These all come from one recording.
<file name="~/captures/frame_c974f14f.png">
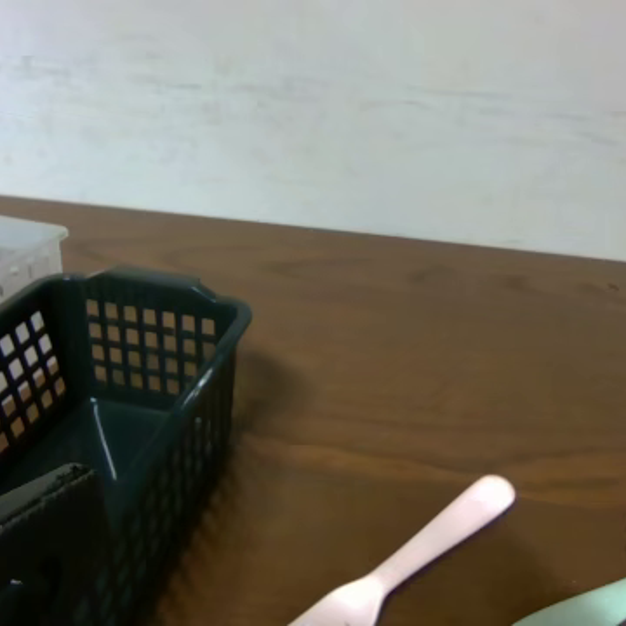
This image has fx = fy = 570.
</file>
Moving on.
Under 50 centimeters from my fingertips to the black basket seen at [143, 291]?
Yep.
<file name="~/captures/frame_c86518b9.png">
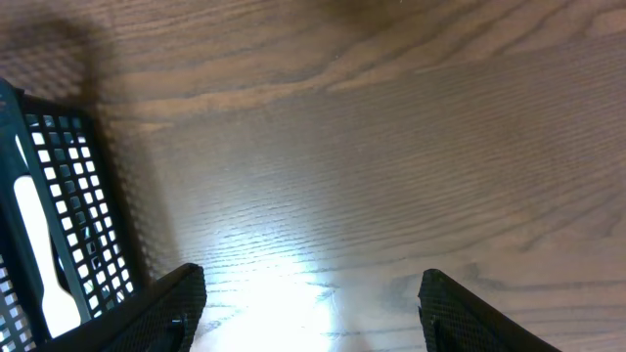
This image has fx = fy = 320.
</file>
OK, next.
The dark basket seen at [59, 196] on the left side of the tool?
Yep.
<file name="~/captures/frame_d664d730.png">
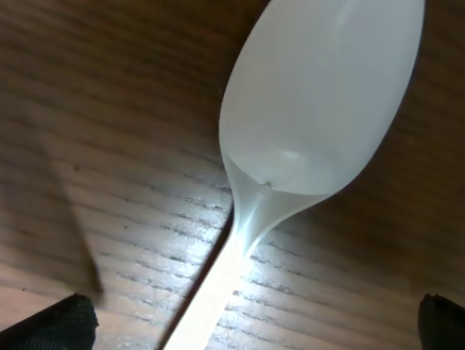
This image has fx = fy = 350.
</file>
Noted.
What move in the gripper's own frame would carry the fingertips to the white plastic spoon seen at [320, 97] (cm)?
right by 1.6; up by 5.7; forward by 1.0
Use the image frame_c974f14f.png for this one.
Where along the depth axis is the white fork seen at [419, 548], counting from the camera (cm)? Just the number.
28.2
